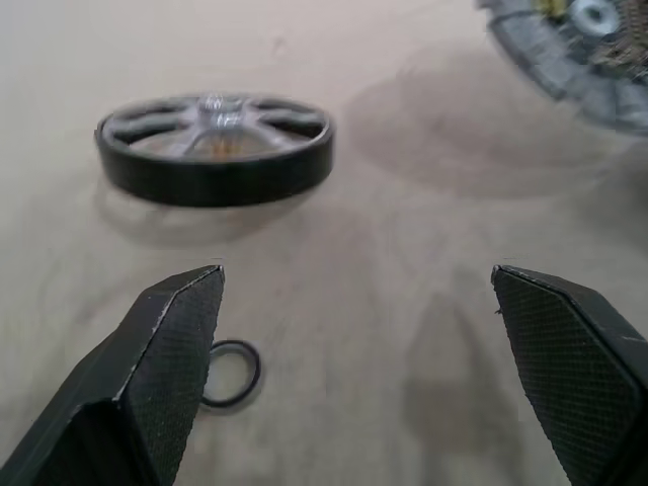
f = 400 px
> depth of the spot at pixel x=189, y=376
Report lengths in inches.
3.0 in.
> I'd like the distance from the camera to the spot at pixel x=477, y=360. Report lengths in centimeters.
10.8 cm.
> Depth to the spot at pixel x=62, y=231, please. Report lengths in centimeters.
15.0 cm.
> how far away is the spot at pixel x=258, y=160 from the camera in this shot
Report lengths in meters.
0.123 m.
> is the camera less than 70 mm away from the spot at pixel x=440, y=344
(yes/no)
No.
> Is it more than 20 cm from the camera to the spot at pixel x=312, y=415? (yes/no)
No.
